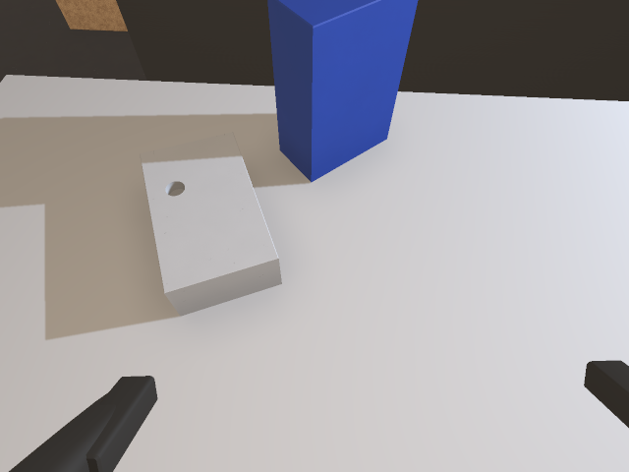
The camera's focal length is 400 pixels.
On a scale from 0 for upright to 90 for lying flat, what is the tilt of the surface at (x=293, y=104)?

Approx. 0°

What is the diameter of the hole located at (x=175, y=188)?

Approx. 0.6 inches

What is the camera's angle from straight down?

Approx. 33°

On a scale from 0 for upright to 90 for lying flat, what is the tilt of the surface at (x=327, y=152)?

Approx. 0°

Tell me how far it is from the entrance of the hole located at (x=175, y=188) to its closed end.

Approx. 0.4 inches

